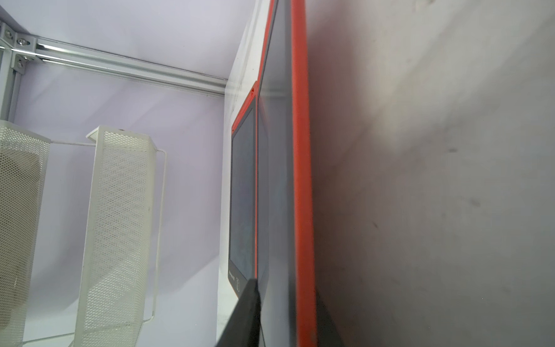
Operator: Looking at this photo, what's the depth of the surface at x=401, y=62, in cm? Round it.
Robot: 7 cm.
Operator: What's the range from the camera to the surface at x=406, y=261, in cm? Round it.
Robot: 7 cm.
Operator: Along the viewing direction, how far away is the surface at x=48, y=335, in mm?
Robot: 373 mm.
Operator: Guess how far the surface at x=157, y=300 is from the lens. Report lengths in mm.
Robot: 445 mm.
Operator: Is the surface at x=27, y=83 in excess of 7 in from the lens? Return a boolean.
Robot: True
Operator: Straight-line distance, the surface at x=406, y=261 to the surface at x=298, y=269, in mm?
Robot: 36 mm.
